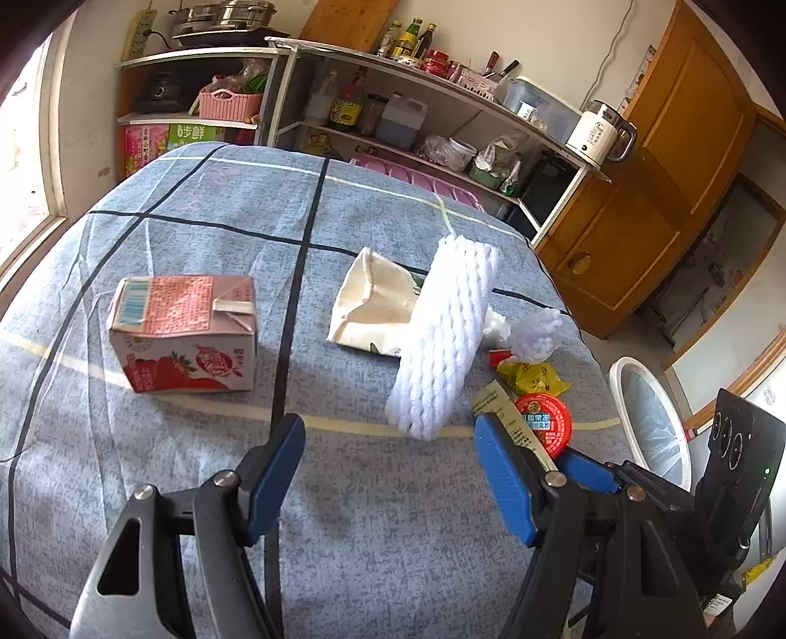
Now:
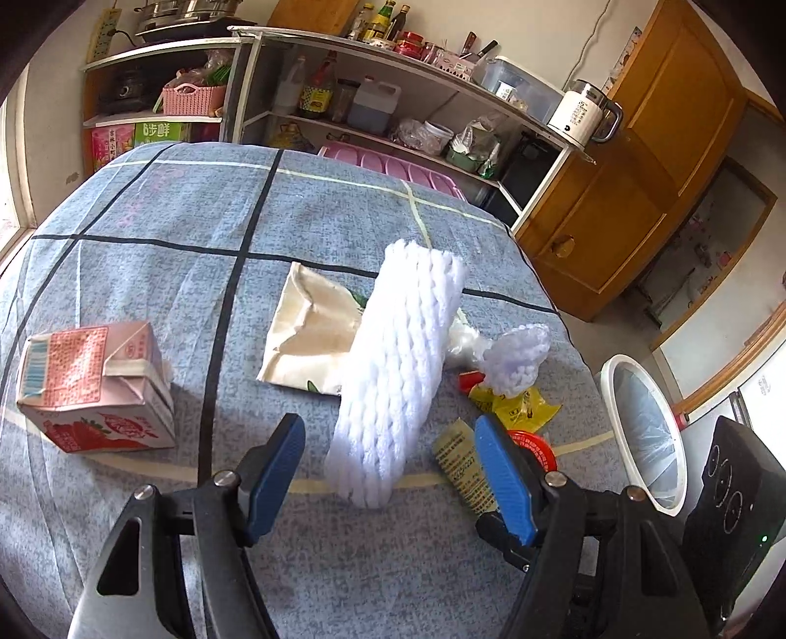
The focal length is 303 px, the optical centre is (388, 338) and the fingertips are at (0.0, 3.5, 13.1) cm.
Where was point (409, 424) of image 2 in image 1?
[448, 384]
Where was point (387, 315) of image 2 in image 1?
[442, 289]
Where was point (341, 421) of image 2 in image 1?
[399, 376]
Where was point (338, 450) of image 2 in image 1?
[392, 400]
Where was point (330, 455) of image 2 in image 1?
[388, 404]
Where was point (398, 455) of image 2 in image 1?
[438, 408]
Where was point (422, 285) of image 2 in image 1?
[469, 267]
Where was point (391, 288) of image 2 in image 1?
[444, 270]
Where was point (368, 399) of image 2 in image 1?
[414, 363]
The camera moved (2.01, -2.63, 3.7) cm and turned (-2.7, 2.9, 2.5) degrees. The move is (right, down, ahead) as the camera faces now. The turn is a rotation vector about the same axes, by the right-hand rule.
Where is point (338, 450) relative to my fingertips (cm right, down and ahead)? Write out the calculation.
Match in image 1: (392, 400)
Lens distortion: too large to triangulate
Depth ≈ 11.5 cm
Right of the camera ≈ -2.0 cm
Down from the camera ≈ 4.5 cm
From the fingertips = (right, down, depth) - fingertips = (-2.0, 4.5, 11.5) - (0.0, 3.5, 13.1) = (-2.0, 1.0, -1.6) cm
Between the fingers? maybe
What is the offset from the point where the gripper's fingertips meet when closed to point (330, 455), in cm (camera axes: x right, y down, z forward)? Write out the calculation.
Match in image 1: (388, 404)
Lens distortion: too large to triangulate
Depth ≈ 11.6 cm
Right of the camera ≈ -2.4 cm
Down from the camera ≈ 4.8 cm
From the fingertips = (right, down, depth) - fingertips = (-2.4, 4.8, 11.6) - (0.0, 3.5, 13.1) = (-2.4, 1.3, -1.5) cm
Between the fingers? maybe
